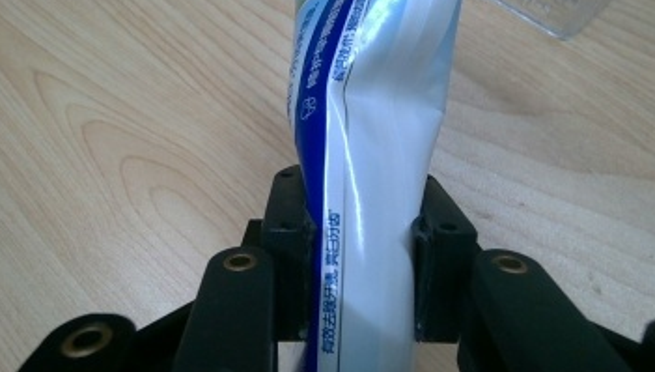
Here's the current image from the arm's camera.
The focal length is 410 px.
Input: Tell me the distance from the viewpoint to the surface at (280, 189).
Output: It's 9 cm away.
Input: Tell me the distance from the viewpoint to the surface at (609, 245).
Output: It's 14 cm away.
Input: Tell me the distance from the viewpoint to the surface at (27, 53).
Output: It's 20 cm away.
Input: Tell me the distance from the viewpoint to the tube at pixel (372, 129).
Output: It's 8 cm away.
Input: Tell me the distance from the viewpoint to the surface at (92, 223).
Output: It's 17 cm away.
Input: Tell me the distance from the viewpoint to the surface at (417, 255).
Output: It's 8 cm away.
